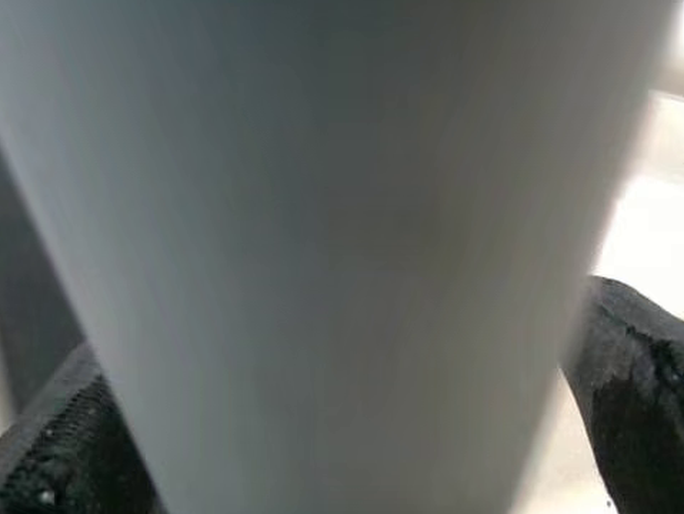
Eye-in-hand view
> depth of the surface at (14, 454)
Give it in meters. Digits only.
0.062
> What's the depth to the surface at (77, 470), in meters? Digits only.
0.062
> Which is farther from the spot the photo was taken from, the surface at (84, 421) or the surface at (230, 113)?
surface at (84, 421)
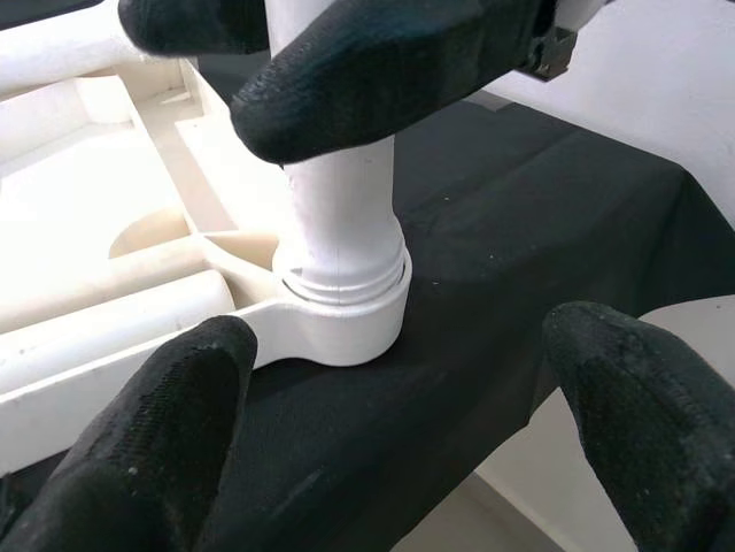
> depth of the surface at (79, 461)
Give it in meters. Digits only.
0.060
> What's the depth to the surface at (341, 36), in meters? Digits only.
0.062
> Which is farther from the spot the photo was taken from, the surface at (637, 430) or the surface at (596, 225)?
surface at (596, 225)
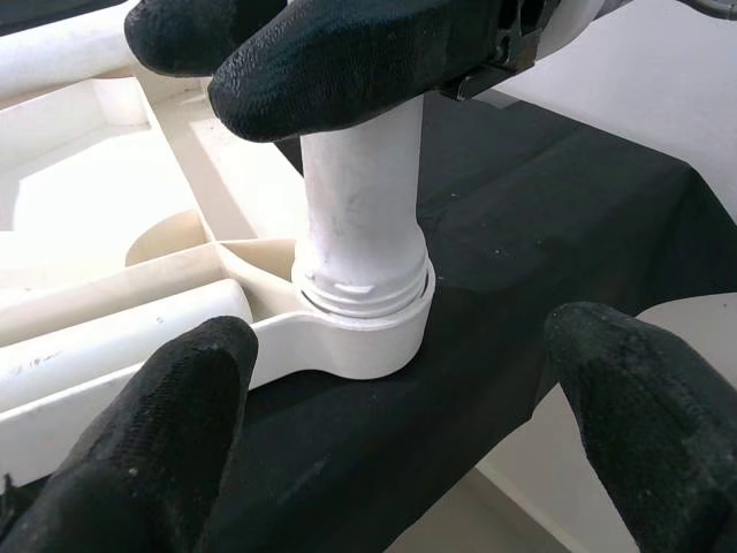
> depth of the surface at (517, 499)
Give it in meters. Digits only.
0.811
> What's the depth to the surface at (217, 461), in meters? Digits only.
0.076
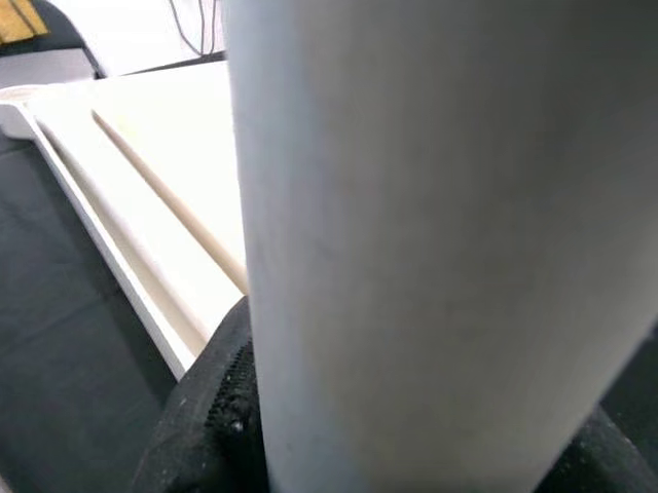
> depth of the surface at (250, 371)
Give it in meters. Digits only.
0.065
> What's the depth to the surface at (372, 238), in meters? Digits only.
0.046
